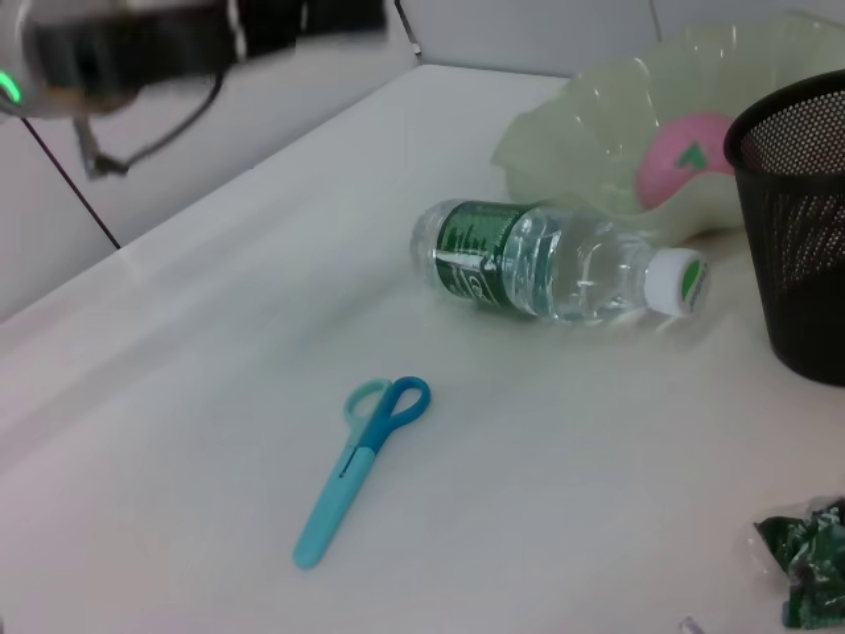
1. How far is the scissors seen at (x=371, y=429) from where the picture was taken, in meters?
Approx. 0.425 meters
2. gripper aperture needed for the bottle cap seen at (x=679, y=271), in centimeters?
Approx. 3.0 centimeters
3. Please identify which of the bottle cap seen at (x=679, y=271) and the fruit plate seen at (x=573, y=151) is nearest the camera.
The bottle cap
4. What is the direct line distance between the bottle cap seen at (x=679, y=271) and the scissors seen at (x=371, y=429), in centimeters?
Approx. 17.6 centimeters
